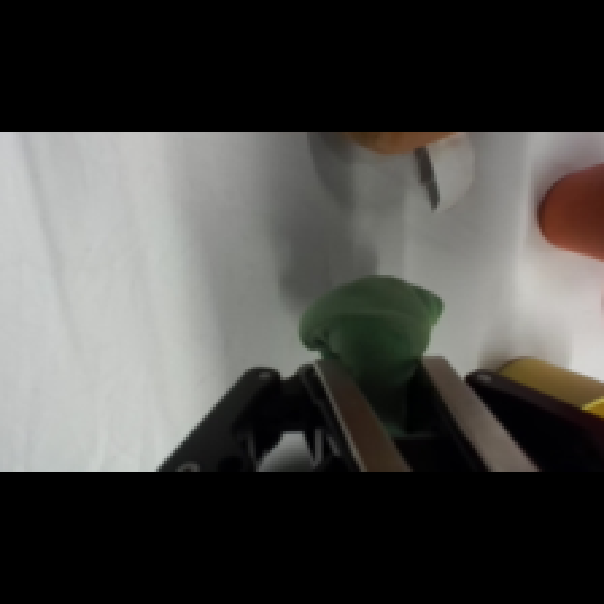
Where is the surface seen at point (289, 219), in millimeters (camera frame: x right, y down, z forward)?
(-10, -63, 238)

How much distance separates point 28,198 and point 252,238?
0.510 ft

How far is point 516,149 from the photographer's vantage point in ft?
0.765

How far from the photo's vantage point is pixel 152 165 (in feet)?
0.737

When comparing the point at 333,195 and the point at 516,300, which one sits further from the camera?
the point at 516,300

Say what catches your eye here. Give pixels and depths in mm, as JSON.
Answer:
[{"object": "green triangle", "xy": [373, 327], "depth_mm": 124}]

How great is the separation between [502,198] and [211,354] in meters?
0.252

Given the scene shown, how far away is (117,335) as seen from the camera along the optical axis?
25.3 centimetres

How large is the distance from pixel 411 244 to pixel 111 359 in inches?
9.84

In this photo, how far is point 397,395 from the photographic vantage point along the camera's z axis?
0.118 m

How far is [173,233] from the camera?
0.776 feet

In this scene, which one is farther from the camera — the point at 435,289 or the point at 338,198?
the point at 435,289

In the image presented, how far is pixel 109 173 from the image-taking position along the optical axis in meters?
0.224

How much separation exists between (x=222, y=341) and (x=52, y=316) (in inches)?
5.04

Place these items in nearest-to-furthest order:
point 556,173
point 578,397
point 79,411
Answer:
point 578,397 < point 556,173 < point 79,411

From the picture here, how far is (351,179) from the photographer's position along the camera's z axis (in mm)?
233

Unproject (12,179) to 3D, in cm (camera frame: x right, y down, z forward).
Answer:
(-19.8, -8.7, 22.2)

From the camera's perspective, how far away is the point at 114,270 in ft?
0.791
